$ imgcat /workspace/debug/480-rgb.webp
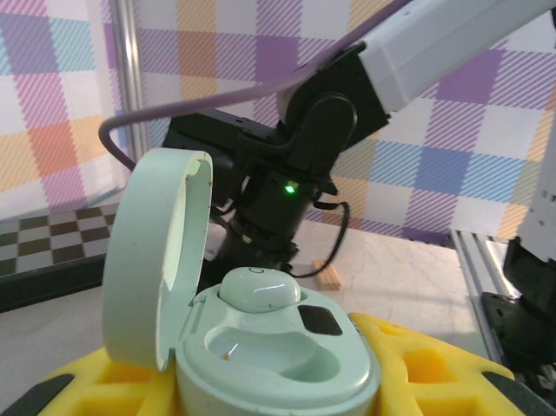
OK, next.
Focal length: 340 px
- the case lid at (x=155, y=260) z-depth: 5.2 centimeters
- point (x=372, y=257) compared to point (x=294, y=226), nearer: Point (x=294, y=226)
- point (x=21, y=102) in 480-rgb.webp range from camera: 56.2 centimeters
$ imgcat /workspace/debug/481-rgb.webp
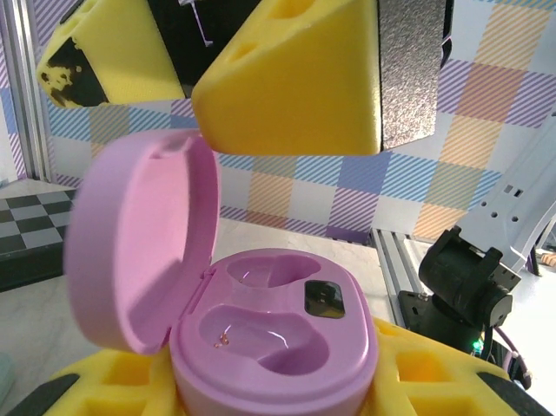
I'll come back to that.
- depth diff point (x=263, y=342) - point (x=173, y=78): -10.1 centimeters
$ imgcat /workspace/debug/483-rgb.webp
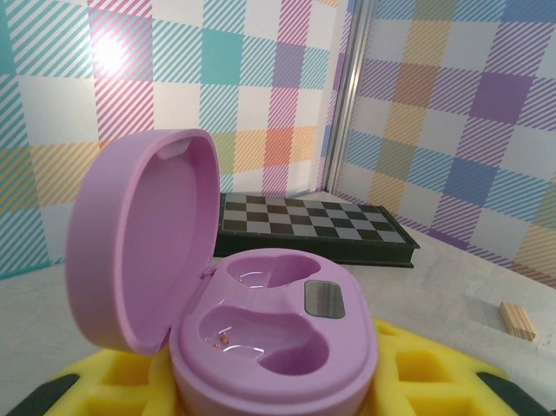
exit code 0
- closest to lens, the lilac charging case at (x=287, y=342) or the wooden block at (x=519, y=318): The lilac charging case
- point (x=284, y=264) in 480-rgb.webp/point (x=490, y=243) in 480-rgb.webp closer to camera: Point (x=284, y=264) in 480-rgb.webp
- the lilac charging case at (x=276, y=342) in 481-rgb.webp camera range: 6.3 centimeters
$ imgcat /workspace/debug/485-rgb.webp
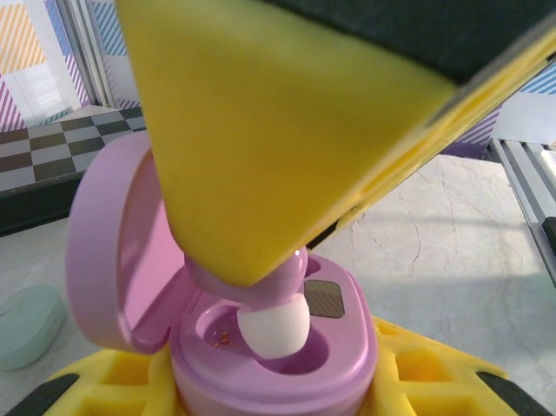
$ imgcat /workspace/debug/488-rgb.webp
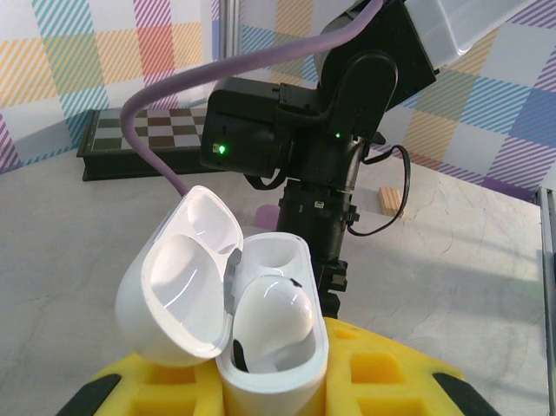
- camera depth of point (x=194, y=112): 65.4 centimeters
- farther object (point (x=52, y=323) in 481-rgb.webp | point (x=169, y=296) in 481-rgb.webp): Point (x=52, y=323) in 481-rgb.webp
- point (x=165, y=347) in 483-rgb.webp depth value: 6.8 centimeters
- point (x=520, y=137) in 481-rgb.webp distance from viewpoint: 60.9 centimeters
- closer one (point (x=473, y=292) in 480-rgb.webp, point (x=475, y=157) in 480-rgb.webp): Point (x=473, y=292) in 480-rgb.webp
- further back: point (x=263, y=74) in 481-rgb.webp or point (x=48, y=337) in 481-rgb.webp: Point (x=48, y=337) in 481-rgb.webp
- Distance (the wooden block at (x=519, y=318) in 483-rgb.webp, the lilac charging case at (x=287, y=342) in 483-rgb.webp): 55.2 centimeters
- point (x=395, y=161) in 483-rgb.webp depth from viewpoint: 84.5 centimeters
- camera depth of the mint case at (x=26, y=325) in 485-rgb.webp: 23.4 centimeters
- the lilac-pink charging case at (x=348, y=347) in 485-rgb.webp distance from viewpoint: 6.0 centimeters
